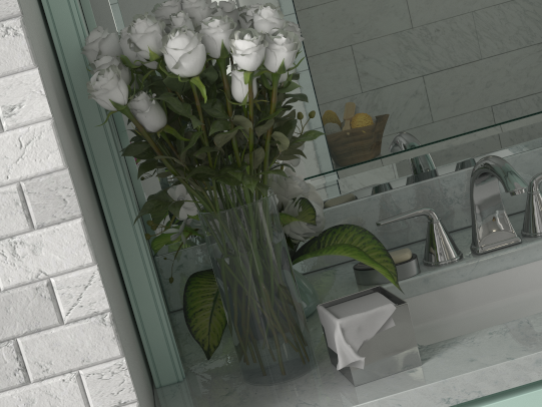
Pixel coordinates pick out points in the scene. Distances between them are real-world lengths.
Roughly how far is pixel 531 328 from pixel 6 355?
2.69ft

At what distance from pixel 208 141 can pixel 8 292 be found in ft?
1.37

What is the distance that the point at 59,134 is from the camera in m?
1.13

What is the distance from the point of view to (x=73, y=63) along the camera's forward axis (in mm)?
1459

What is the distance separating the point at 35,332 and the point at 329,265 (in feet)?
3.22

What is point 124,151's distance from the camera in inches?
54.4

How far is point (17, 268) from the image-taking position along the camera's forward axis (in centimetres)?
114

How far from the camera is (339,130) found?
2006 millimetres

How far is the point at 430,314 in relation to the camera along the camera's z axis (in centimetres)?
186

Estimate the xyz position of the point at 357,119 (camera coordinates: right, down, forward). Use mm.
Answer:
(190, -186, 2007)

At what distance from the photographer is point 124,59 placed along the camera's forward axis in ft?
4.63

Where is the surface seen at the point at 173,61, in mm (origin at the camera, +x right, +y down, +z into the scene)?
(-138, -202, 1258)

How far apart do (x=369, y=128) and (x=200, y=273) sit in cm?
56

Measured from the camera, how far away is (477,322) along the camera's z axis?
71.7 inches

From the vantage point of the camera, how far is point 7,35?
1.09 metres

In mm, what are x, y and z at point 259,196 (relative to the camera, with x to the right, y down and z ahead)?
(-19, -11, 1497)

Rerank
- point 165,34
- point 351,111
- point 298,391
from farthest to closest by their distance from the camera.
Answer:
point 351,111, point 298,391, point 165,34

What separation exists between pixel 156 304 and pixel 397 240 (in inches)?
27.8

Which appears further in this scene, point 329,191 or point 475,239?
point 329,191

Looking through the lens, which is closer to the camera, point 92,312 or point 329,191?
point 92,312

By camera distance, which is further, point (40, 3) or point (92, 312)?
point (40, 3)

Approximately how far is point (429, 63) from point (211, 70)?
31.1 inches

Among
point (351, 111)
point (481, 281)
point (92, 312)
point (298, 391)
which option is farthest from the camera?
point (351, 111)
